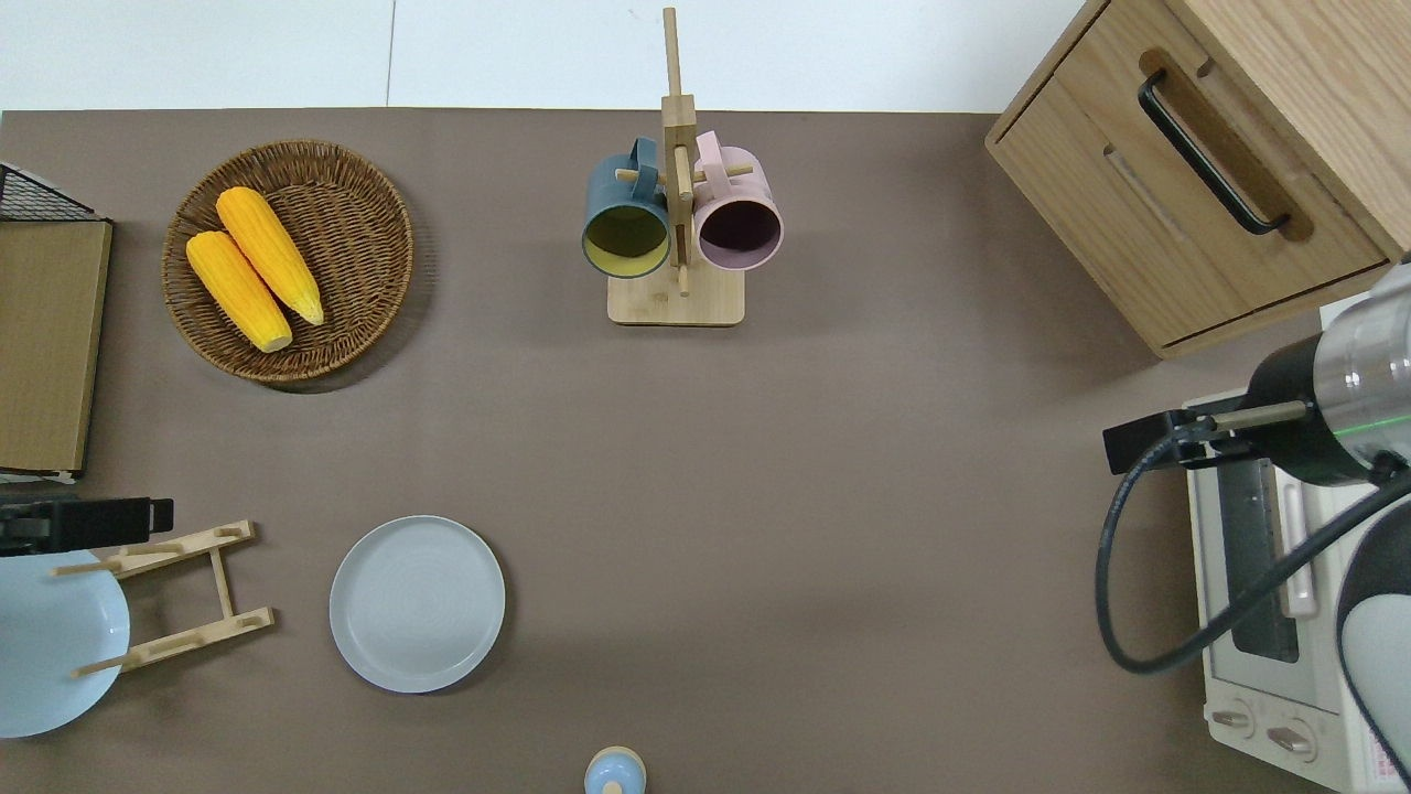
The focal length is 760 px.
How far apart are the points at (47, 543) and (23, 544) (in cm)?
1.1
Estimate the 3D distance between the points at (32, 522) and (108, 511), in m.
0.042
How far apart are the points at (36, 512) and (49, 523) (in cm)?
0.9
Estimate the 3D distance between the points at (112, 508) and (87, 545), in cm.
2.4
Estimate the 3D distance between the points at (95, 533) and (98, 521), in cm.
0.7
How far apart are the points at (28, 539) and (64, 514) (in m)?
0.021
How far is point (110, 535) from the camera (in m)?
0.437
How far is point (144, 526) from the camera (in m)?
0.481
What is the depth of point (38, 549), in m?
0.396
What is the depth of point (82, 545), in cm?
41.8
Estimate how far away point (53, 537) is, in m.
0.405
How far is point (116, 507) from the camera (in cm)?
43.9
